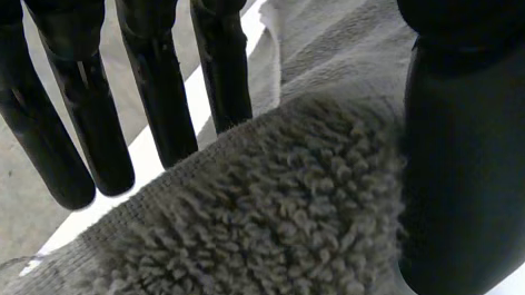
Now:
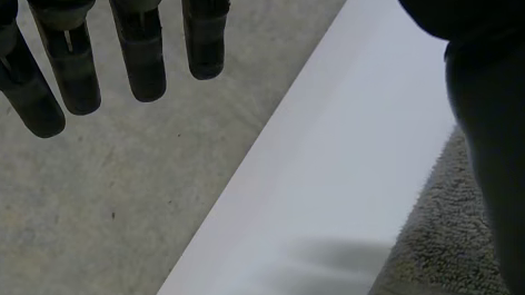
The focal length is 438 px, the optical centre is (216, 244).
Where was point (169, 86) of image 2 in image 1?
hidden
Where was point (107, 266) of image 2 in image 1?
[0, 217]
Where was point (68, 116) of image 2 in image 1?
out of view
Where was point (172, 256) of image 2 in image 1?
[61, 216]
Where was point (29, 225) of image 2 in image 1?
out of view
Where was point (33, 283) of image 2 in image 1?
out of view
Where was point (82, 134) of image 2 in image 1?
out of view
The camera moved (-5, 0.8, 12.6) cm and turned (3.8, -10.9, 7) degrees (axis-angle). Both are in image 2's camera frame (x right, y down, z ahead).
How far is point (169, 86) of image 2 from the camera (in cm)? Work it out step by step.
In image 1: hidden, so can't triangulate
Depth by eye ≈ 54.7 cm
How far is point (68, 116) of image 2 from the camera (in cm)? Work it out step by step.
In image 1: out of view, so can't triangulate
Depth by eye ≈ 51.1 cm
